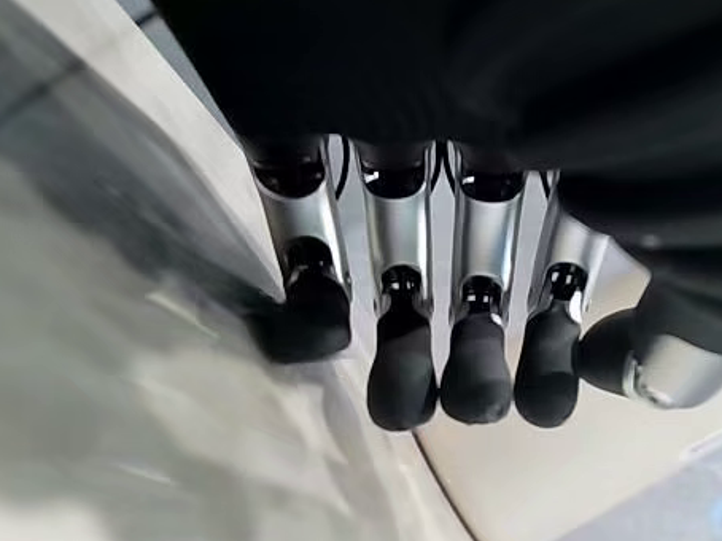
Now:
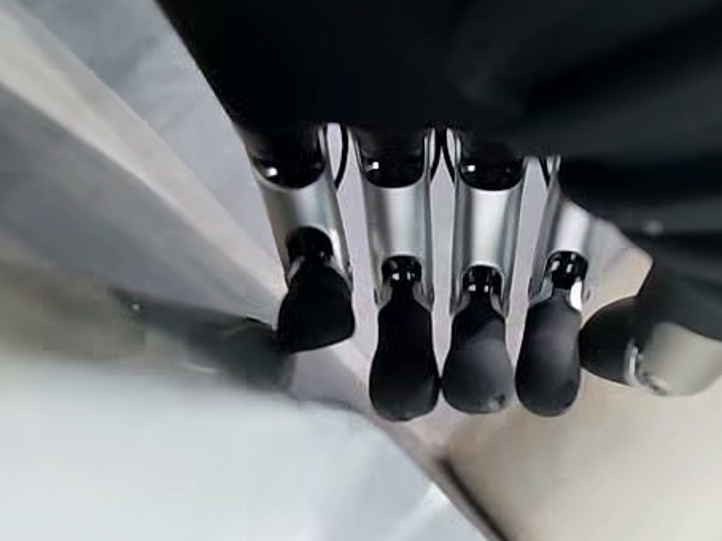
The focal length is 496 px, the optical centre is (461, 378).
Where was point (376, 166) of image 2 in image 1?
on the gripper
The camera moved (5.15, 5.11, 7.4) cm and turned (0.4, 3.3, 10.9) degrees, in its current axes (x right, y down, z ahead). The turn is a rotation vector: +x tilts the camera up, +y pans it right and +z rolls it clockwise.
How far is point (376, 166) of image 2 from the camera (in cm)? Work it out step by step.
Same point in image 1: it moves with the camera, so can't triangulate
Depth by eye ≈ 11.4 cm
